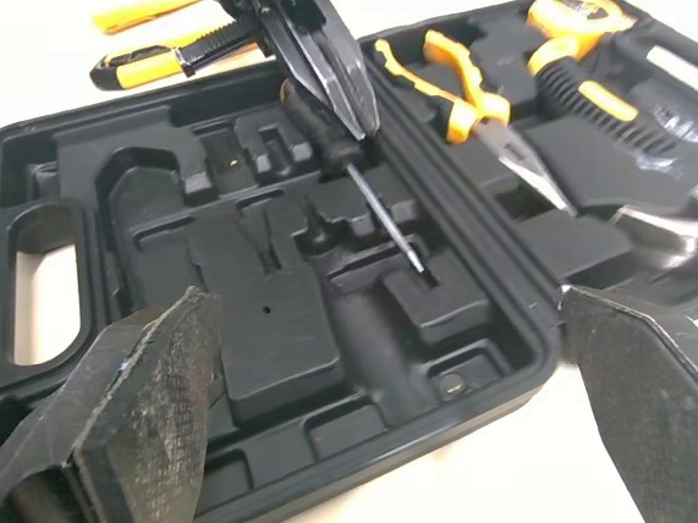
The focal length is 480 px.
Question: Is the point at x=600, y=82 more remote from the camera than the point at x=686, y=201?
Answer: yes

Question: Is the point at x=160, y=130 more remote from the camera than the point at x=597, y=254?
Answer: yes

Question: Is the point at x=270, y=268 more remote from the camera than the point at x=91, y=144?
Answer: no

